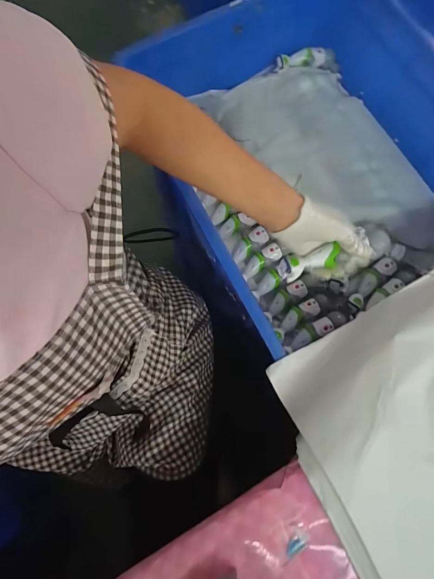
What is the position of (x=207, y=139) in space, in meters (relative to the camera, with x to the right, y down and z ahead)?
(-0.010, -0.158, 0.335)

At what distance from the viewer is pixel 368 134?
654 mm

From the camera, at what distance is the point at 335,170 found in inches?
24.63

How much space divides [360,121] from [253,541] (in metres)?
0.74

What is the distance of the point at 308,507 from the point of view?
1.020 feet

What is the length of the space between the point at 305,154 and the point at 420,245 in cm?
28.1

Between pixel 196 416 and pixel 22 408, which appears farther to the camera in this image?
pixel 196 416

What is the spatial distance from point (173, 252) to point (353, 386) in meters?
0.44

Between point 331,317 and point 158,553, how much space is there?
41.0 centimetres

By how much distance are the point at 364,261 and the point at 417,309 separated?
196 mm

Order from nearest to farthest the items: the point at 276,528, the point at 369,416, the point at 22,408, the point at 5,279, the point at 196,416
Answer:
the point at 5,279, the point at 22,408, the point at 276,528, the point at 369,416, the point at 196,416

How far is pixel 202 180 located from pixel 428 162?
20.22 inches

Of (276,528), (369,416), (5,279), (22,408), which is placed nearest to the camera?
(5,279)

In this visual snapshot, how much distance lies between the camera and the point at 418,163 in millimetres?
634

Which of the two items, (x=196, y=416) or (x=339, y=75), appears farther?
(x=339, y=75)

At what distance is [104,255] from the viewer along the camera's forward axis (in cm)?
23.5

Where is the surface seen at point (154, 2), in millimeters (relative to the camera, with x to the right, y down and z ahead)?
(-283, -1296, 1428)

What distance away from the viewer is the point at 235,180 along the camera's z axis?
1.169 ft

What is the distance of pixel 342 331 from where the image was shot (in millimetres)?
411

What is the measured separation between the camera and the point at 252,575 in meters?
0.30

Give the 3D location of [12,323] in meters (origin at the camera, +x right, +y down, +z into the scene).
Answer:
(-0.116, 0.019, 0.180)

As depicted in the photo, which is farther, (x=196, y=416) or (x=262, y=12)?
(x=262, y=12)

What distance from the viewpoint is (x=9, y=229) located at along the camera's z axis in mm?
155
